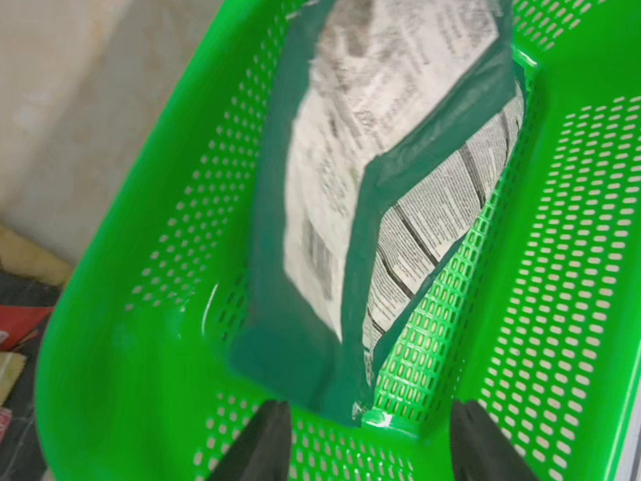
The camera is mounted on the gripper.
- The green basket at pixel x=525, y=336 closer than 10 inches to the fingertips?
- yep
